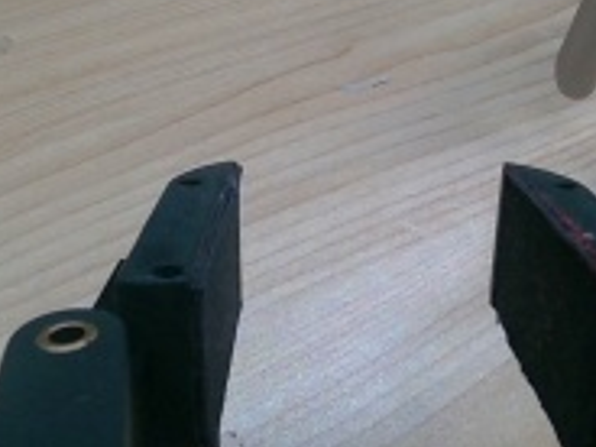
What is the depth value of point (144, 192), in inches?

7.3

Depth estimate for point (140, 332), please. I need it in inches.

2.9

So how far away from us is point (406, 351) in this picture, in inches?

6.2

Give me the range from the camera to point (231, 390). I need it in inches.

5.9

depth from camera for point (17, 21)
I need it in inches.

9.4

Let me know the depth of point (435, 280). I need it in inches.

6.8

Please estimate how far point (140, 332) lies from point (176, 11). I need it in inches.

7.8

